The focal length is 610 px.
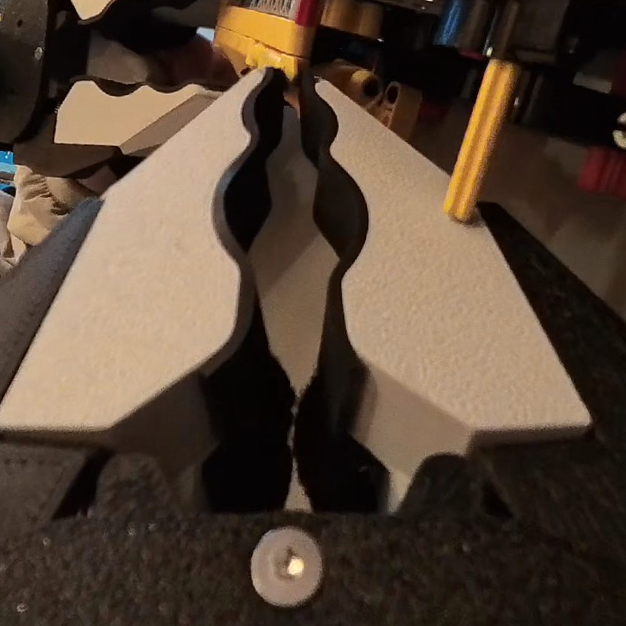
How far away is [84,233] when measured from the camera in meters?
0.09

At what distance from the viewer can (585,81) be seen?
91mm

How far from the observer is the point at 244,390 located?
7.8 cm

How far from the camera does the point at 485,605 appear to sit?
56 mm

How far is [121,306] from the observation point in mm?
79
